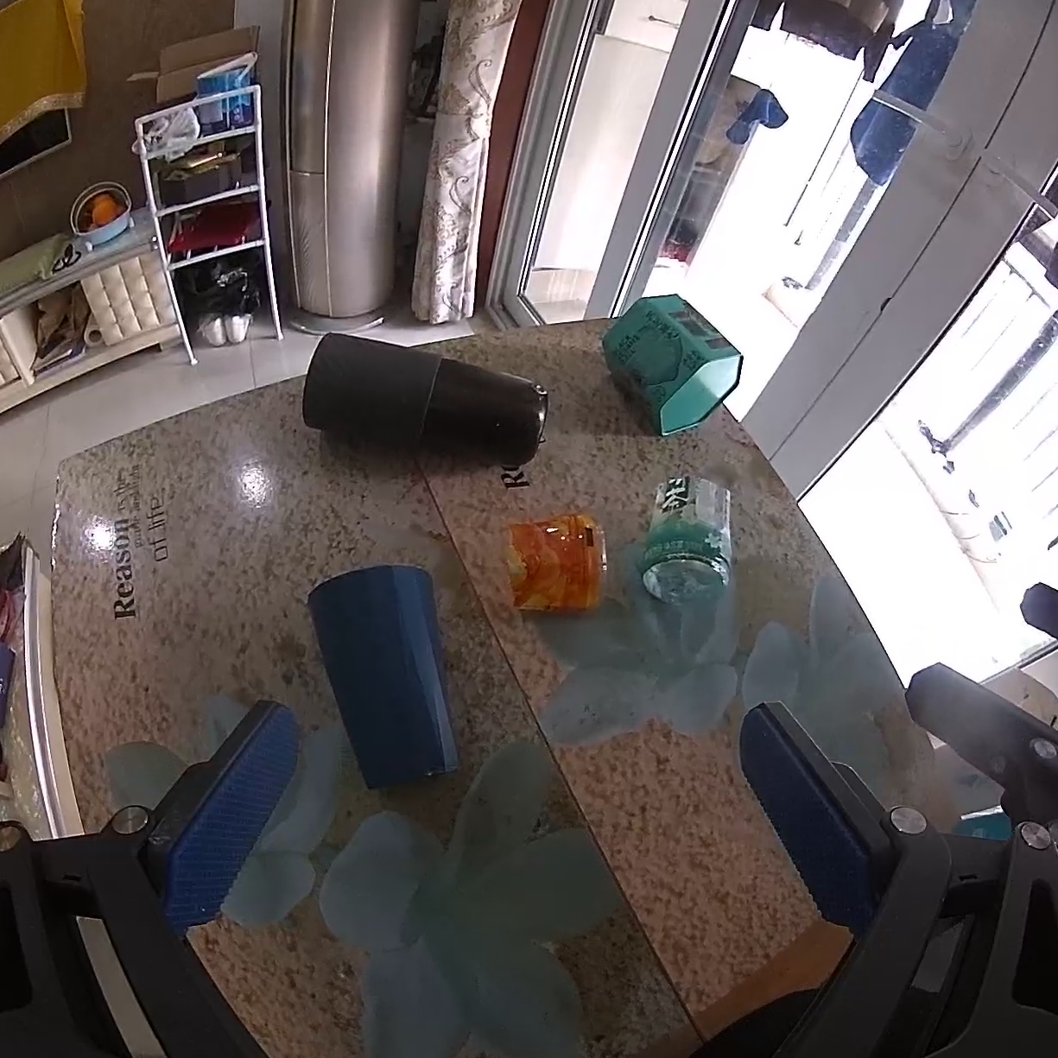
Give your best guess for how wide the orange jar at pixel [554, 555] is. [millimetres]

60 millimetres

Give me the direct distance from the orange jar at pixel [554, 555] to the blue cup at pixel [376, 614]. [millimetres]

113 millimetres

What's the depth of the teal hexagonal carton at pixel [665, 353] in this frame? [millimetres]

411 millimetres

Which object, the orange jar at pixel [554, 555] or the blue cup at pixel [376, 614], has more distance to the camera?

The orange jar

